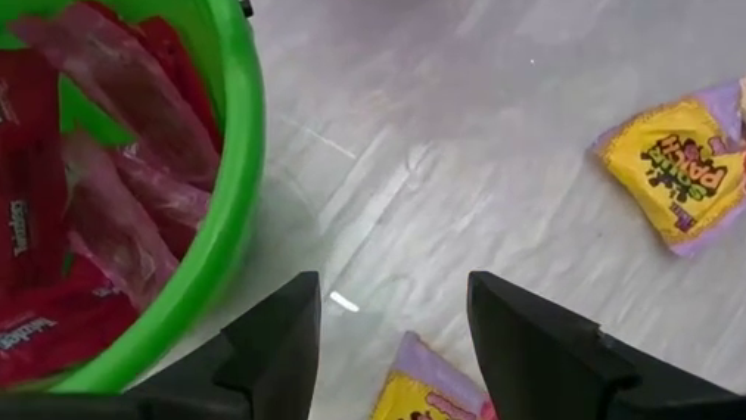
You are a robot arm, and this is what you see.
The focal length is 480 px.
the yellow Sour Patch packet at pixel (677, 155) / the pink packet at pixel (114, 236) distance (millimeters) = 286
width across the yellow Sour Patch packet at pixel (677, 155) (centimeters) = 6.3
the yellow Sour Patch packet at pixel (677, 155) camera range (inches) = 9.7
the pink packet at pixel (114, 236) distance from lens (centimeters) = 22.4
